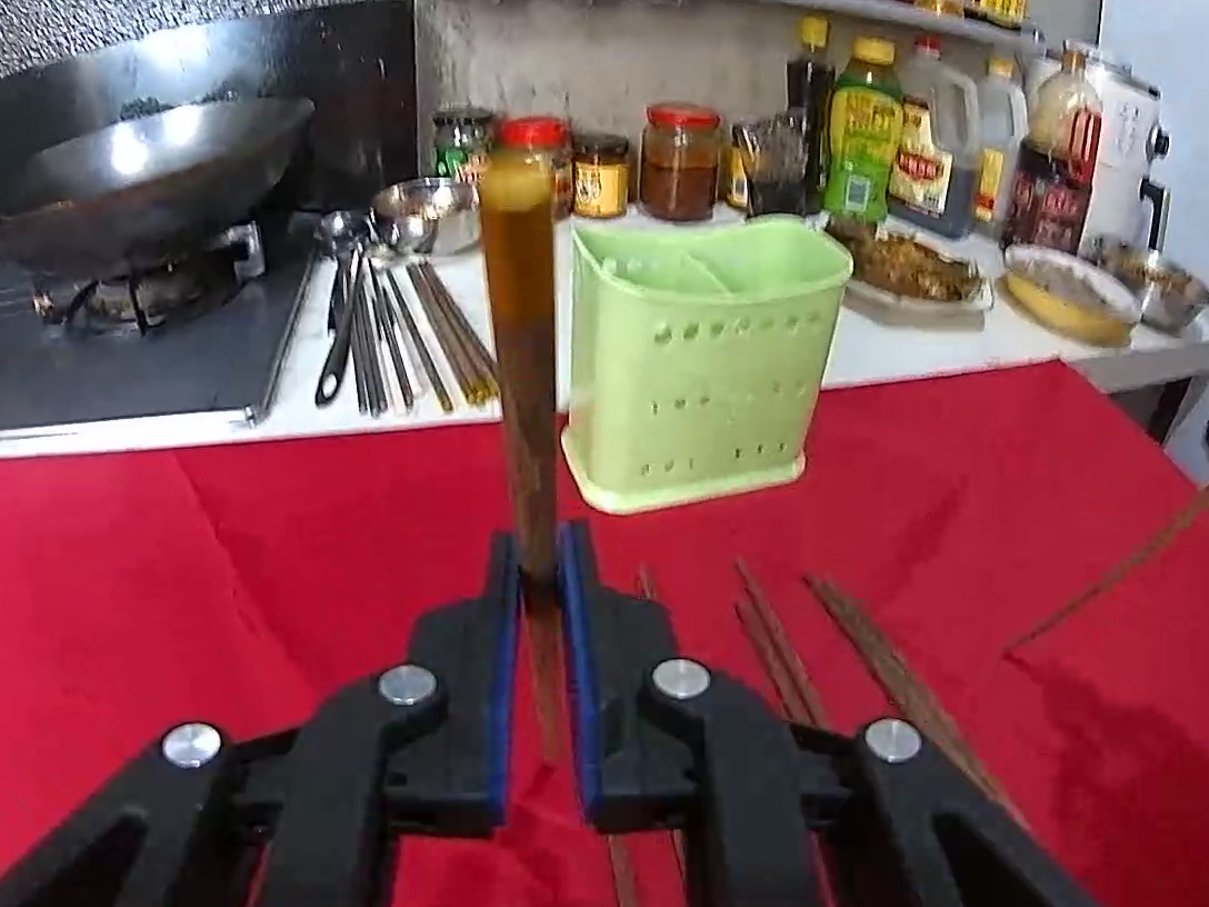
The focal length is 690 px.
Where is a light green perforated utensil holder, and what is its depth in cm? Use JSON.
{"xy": [702, 337], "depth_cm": 32.0}
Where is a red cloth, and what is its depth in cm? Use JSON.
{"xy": [23, 623], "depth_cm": 27.8}
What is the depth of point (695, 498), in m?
0.375
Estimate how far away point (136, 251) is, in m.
0.470
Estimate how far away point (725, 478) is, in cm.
38.0
